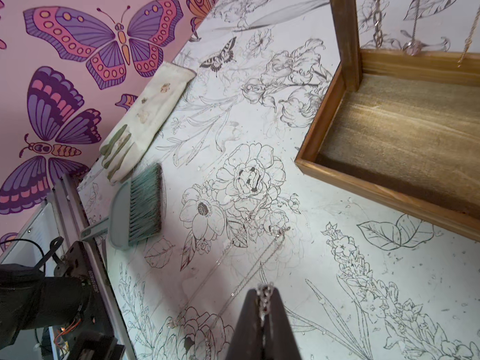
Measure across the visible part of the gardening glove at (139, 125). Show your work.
Real span ~ 24.5 cm
Opposite edges: (107, 169), (183, 67)
Apparent span = sqrt((183 - 107)**2 + (169 - 67)**2) = 127 px
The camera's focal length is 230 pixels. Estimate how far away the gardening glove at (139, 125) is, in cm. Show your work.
Depth = focal length * real span / apparent span = 230 * 24.5 / 127 = 44.4 cm
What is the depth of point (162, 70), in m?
0.511
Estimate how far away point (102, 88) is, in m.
0.527
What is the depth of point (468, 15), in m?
0.266
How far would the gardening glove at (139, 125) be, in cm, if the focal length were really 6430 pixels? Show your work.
Depth = focal length * real span / apparent span = 6430 * 24.5 / 127 = 1240.4 cm
